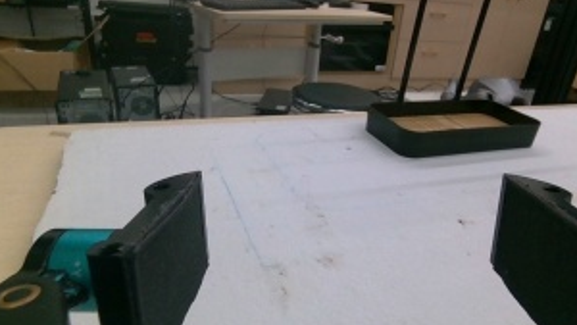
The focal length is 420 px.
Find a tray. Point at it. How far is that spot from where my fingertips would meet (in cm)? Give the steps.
Where the fingertips would meet: pixel (345, 206), depth ≈ 11.4 cm
Tray: pixel (433, 135), depth ≈ 44.3 cm
Ahead = object depth − fingertip depth = 44.3 − 11.4 = 32.9 cm
Right of the fingertips ≈ 12.2 cm
Down from the fingertips ≈ -5.4 cm
Distance = √(ahead² + right² + down²) = √(32.9² + 12.2² + (-5.4)²) = 35.5 cm
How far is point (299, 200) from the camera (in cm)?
35.0
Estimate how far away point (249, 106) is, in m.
2.518
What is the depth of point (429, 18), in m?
2.975
